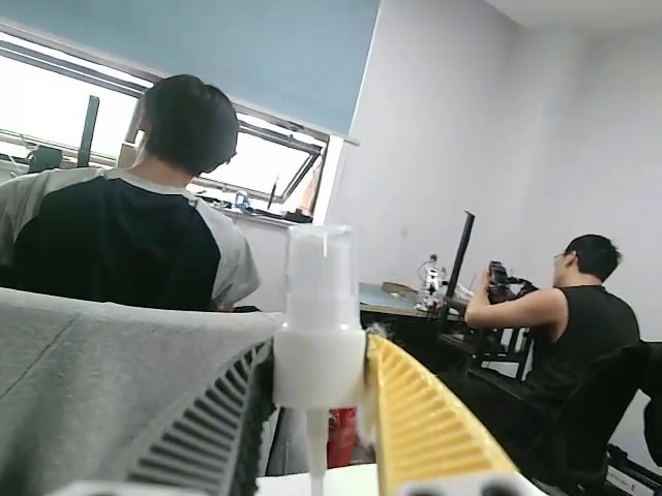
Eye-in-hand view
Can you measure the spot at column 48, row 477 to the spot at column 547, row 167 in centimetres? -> 344
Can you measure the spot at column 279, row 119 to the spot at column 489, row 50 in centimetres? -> 174
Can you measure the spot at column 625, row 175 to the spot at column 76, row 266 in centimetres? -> 312
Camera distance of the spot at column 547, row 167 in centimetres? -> 331
